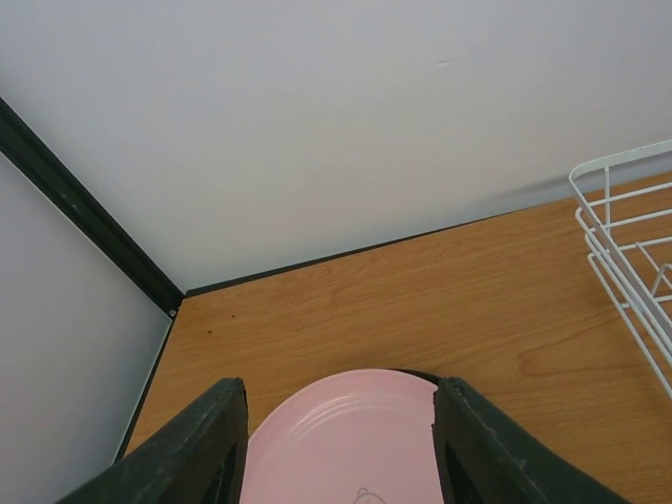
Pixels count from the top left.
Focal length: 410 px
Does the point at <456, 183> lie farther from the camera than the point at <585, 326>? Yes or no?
Yes.
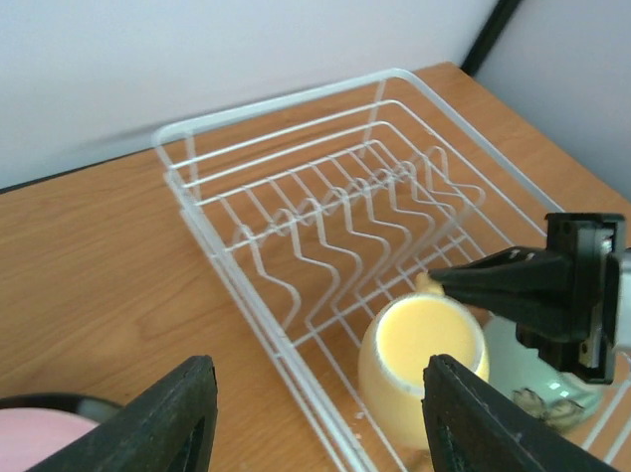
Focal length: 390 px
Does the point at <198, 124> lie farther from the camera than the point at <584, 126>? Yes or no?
No.
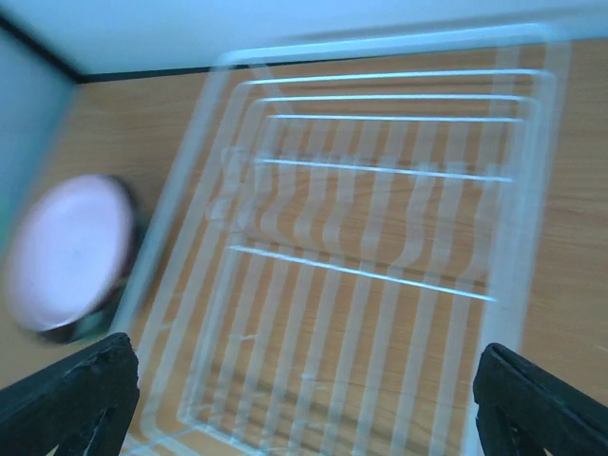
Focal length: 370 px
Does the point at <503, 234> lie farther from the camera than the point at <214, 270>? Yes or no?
No.
